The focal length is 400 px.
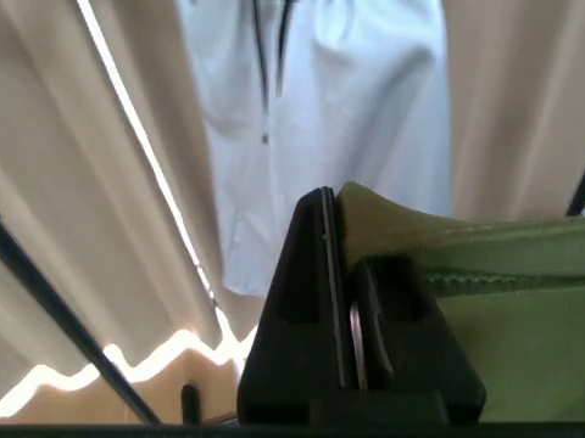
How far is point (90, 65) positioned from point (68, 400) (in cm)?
82.9

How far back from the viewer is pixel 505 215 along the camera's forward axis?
2.740 feet

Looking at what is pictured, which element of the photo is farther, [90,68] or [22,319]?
[22,319]

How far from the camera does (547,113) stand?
2.218 feet

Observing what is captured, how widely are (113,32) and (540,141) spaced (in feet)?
2.364

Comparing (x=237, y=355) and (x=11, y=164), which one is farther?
(x=237, y=355)

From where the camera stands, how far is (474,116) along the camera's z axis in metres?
0.655

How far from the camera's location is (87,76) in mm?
500

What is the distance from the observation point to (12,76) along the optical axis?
0.493m

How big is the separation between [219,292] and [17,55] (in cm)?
52.7

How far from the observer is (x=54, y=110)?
1.721ft

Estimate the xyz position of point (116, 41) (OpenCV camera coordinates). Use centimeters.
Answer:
(-21.0, -21.2, 47.7)

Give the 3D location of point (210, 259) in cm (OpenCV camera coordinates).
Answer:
(-15.5, 7.7, 76.0)

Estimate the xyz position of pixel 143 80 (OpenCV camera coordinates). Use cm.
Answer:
(-19.2, -17.9, 51.5)

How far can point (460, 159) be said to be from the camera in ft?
2.344

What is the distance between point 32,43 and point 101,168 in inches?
7.17

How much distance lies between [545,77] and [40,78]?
2.436 ft

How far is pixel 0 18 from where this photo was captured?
1.462 ft

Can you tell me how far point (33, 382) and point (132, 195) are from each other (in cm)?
60.1

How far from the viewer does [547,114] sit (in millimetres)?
678
